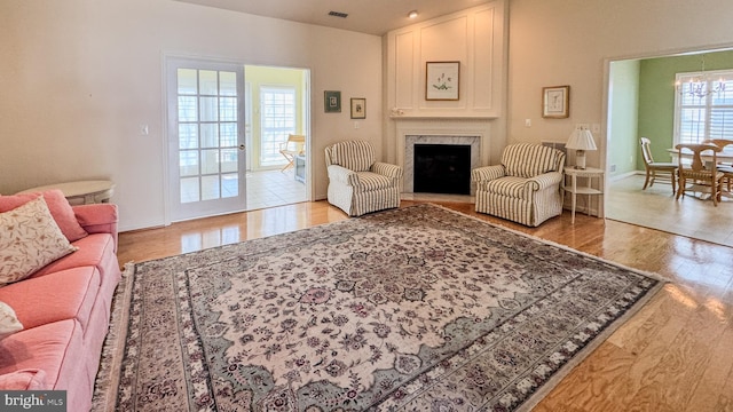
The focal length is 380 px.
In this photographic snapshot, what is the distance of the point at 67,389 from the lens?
4.91ft

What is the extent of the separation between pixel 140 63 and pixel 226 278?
9.77 feet

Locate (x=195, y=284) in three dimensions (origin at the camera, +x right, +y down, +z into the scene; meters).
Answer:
(-1.40, 0.64, 3.15)

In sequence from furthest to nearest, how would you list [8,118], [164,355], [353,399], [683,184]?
[683,184], [8,118], [164,355], [353,399]

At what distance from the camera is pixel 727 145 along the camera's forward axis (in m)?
6.71

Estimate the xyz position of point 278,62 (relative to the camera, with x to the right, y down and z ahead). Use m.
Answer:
(-1.27, -2.09, 5.59)

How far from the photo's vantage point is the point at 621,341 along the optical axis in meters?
2.35

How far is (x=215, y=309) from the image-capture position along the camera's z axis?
2.74 metres

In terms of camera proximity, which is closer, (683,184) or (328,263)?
(328,263)

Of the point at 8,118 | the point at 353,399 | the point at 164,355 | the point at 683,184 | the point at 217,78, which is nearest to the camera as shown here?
the point at 353,399

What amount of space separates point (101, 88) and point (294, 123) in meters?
6.14

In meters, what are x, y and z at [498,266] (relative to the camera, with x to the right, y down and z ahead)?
(1.20, 0.54, 3.48)

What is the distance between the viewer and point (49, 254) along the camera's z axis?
7.75 ft

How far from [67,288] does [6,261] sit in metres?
0.46

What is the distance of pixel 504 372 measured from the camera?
2.06 meters

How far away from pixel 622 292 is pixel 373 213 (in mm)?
3162

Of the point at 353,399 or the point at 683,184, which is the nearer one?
the point at 353,399

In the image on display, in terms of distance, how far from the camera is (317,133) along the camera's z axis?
243 inches

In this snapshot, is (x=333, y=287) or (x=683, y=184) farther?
(x=683, y=184)

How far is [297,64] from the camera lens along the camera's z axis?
578cm

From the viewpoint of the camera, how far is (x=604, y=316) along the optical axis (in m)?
2.61

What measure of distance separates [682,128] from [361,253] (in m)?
7.92

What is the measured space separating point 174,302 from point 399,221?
9.40ft
